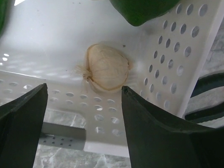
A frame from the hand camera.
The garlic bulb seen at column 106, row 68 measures 5.3 centimetres across.
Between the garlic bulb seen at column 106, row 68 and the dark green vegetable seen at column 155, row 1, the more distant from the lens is the garlic bulb.
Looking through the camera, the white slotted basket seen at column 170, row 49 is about 16.0 centimetres away.
